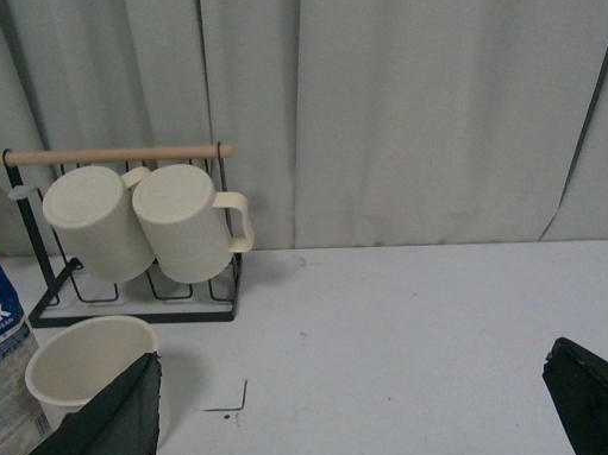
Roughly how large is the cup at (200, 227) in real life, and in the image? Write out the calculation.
Physical span: about 11.5 cm
Endpoints: (171, 165), (221, 270)
Span in the image = sqrt((221 - 171)^2 + (270 - 165)^2) = 116 px
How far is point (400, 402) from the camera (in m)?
0.419
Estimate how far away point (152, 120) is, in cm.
52.1
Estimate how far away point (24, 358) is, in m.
0.344
